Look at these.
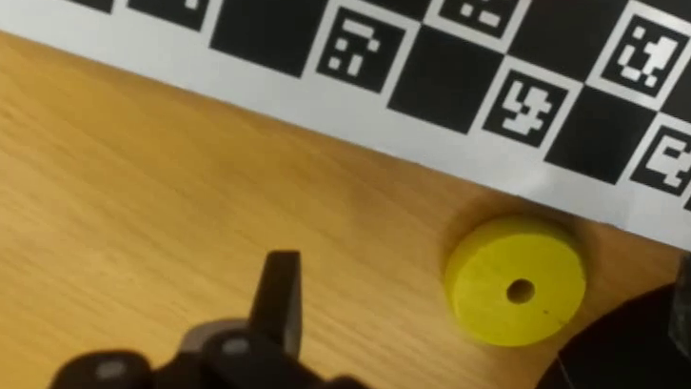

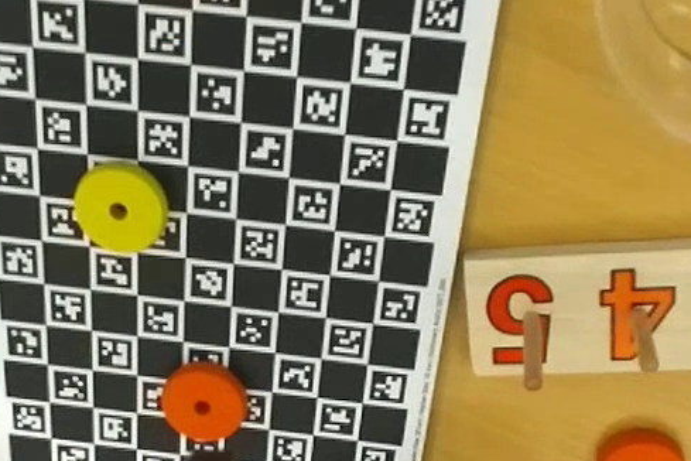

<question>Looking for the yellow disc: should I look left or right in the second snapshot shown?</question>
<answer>left</answer>
